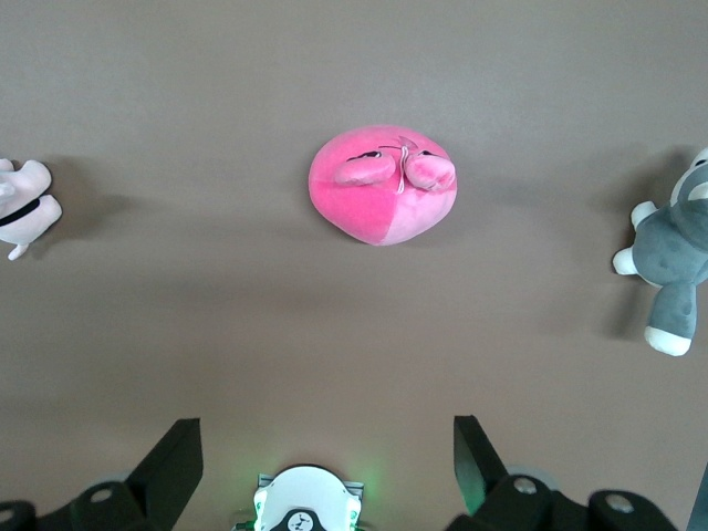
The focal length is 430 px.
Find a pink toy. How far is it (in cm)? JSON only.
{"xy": [382, 179], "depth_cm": 45.4}
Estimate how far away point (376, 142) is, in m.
0.50
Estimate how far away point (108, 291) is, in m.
0.67
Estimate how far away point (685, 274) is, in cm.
55.1
